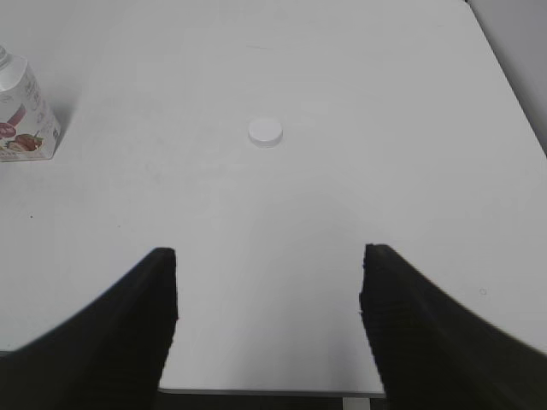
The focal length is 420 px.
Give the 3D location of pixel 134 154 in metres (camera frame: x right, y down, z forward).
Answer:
(-0.155, -0.038, 0.462)

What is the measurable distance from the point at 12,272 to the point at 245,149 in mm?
251

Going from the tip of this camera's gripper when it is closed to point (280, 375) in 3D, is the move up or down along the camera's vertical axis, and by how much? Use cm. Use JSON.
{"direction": "down", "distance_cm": 11.9}

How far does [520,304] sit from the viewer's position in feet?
1.195

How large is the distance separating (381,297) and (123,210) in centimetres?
35.9

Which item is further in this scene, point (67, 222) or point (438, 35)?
point (438, 35)

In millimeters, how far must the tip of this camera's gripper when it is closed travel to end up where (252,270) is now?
263

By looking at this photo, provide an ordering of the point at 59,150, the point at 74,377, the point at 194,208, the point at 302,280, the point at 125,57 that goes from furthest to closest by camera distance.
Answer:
the point at 125,57
the point at 59,150
the point at 194,208
the point at 302,280
the point at 74,377

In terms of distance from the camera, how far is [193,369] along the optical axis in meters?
0.327

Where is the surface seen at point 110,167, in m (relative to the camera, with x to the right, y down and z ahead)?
(-0.176, -0.023, 0.449)

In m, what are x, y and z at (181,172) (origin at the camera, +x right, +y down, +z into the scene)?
(-0.100, -0.017, 0.447)

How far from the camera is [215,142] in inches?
18.72

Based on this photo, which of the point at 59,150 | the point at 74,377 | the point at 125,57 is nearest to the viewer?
the point at 74,377

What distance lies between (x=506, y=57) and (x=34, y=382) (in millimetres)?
661

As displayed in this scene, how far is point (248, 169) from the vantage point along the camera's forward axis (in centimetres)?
45.2

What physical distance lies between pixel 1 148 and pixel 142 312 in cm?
42.4

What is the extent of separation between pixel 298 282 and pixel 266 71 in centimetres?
29.9

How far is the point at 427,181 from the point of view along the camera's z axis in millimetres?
444

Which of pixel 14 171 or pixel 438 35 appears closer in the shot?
pixel 14 171

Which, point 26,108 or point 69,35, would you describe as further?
point 69,35

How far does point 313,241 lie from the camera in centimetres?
39.9

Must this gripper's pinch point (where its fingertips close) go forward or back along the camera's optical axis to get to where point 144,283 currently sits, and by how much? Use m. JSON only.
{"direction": "back", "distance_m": 0.027}

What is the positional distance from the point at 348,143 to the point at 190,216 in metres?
0.195

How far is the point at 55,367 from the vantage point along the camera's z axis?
0.066 metres

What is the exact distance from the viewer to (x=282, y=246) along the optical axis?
39.4 centimetres

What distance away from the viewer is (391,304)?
0.323 ft

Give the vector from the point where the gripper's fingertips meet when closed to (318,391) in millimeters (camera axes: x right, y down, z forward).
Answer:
(34, 128, 199)
